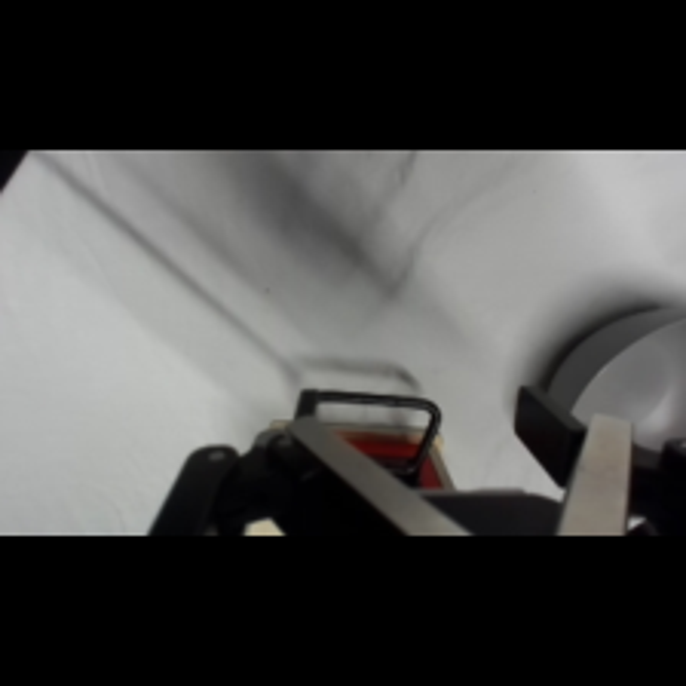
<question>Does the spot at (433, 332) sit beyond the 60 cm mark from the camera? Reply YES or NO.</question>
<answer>NO</answer>
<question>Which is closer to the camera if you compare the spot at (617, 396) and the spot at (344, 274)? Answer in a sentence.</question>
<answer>Between the spot at (617, 396) and the spot at (344, 274), the one closer to the camera is the spot at (344, 274).</answer>
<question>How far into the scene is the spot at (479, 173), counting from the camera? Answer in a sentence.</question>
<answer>From where the picture was taken, the spot at (479, 173) is about 25.5 cm away.</answer>
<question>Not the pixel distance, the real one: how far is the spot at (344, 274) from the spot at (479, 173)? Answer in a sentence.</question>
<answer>The distance separating the spot at (344, 274) and the spot at (479, 173) is roughly 11.6 cm.</answer>
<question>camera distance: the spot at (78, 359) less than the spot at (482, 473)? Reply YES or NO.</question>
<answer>YES</answer>
